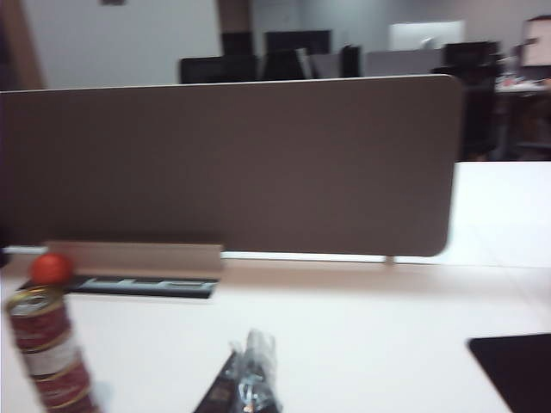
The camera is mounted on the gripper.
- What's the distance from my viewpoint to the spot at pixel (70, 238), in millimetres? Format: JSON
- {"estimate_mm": 827}
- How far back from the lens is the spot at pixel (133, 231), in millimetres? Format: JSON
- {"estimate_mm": 796}
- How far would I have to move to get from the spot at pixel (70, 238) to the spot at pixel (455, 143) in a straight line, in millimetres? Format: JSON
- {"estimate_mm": 771}
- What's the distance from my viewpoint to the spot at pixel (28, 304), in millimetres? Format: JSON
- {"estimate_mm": 375}
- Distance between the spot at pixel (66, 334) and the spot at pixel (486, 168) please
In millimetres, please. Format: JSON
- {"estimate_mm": 1318}
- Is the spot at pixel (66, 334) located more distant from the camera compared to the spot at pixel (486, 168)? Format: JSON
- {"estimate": false}
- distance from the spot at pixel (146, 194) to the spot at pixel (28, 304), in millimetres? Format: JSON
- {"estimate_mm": 400}
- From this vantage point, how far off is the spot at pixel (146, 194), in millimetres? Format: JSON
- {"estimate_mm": 758}
